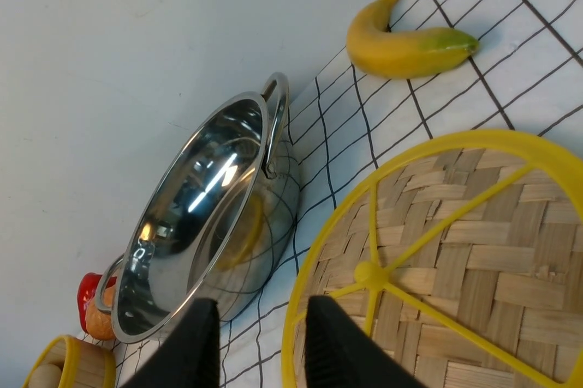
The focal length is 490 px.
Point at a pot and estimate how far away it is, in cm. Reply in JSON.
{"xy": [208, 243], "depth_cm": 58.5}
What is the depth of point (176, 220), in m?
0.591
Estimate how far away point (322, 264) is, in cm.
36.3
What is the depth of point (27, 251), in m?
0.746
